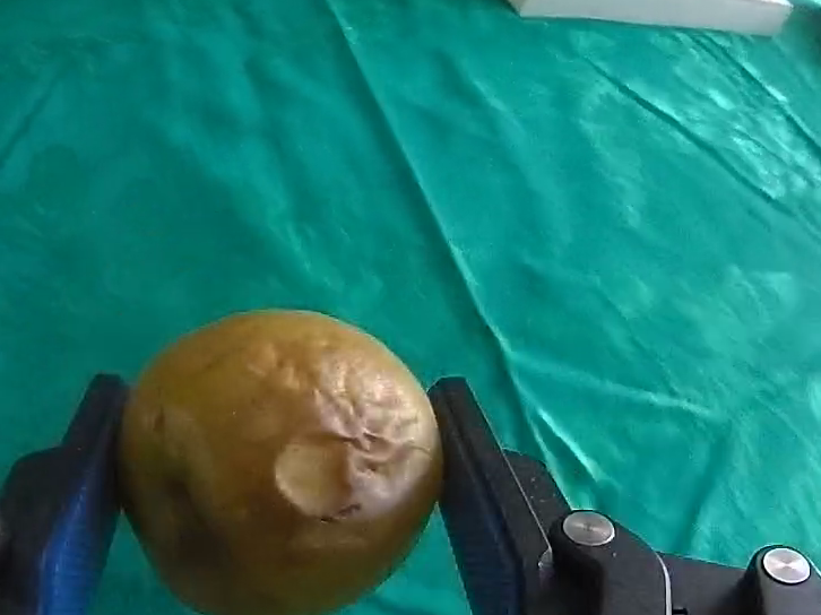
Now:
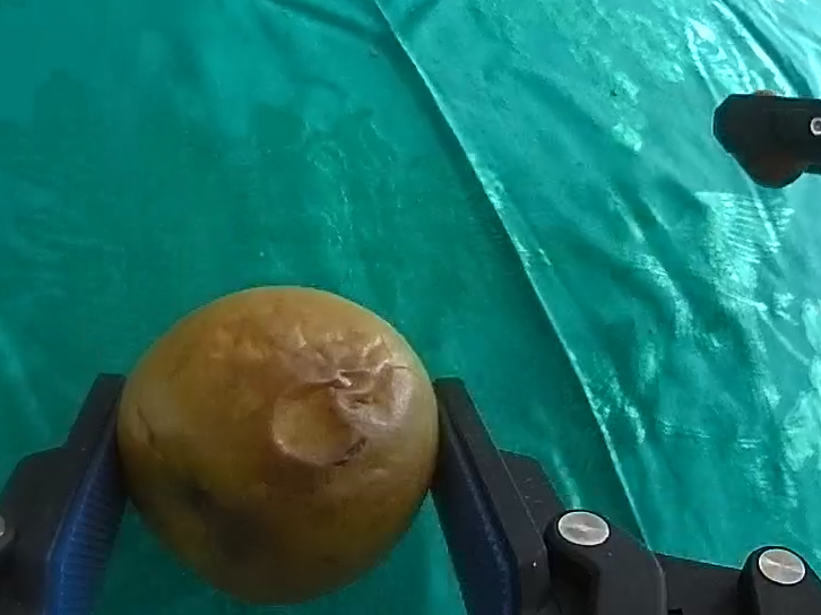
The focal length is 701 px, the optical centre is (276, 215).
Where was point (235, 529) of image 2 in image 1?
moved
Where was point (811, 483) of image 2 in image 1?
out of view
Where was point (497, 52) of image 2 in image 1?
out of view
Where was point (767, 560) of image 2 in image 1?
on the gripper
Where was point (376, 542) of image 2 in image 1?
on the gripper
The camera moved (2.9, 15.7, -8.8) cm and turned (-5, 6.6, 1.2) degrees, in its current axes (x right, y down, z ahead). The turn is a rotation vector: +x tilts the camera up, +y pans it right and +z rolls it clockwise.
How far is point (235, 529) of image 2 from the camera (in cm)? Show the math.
Match in image 1: it moved, so can't triangulate
Depth ≈ 8.6 cm
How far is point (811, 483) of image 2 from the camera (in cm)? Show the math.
Match in image 1: out of view, so can't triangulate
Depth ≈ 15.8 cm
